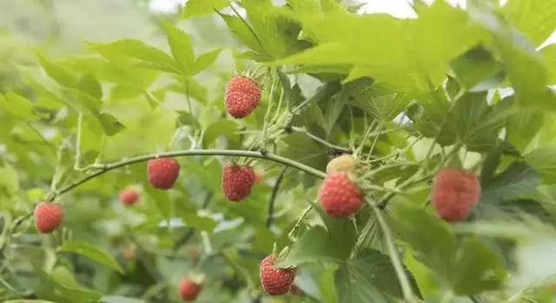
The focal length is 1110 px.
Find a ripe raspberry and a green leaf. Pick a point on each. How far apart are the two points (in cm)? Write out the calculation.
Ripe raspberry: at (454, 193), depth ≈ 42.0 cm
Green leaf: at (448, 252), depth ≈ 41.7 cm
Offset across the image ≈ 2.2 cm
Depth offset = 42.0 − 41.7 = 0.3 cm
Total distance = √(offset across the image² + depth offset²) = √(2.2² + 0.3²) = 2.2 cm
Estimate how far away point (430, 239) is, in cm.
41.9
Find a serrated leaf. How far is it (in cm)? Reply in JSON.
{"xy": [138, 53], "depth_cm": 59.7}
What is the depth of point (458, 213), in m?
0.421
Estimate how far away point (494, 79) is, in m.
0.441
